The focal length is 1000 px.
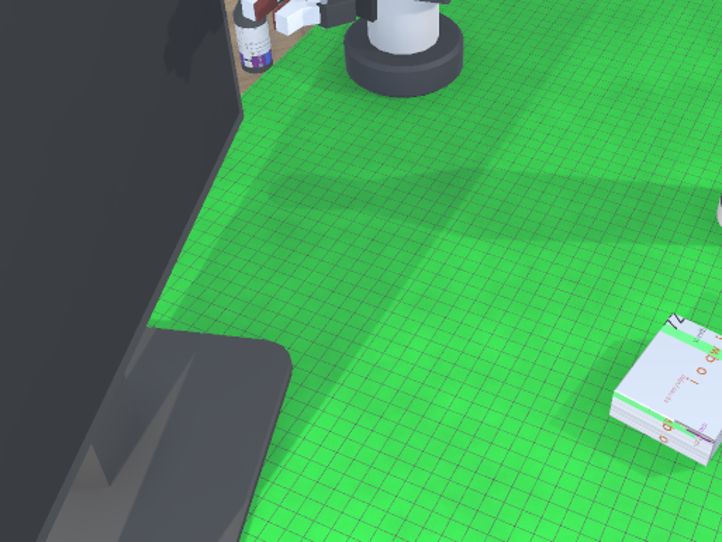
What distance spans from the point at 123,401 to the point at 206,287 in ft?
0.50

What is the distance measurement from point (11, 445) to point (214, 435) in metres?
0.19

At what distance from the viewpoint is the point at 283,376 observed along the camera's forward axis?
2.341ft

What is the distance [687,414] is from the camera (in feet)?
2.12

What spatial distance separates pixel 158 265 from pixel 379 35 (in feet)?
1.25

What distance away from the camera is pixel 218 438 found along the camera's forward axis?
26.73 inches

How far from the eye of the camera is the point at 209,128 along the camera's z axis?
2.437 ft

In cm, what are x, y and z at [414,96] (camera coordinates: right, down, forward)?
(5.1, -16.6, 95.8)

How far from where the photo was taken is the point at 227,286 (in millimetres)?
794

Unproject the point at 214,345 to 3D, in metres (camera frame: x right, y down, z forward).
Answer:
(-0.106, 0.054, 0.738)

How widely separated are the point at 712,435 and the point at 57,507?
39.9cm

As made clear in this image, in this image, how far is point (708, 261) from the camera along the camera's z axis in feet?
2.57

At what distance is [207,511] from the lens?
25.18 inches

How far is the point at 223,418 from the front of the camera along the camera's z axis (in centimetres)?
69.0

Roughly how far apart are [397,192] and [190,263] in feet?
0.60

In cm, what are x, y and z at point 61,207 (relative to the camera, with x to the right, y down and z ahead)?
(-15.5, -3.3, 53.6)

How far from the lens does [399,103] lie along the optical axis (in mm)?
955
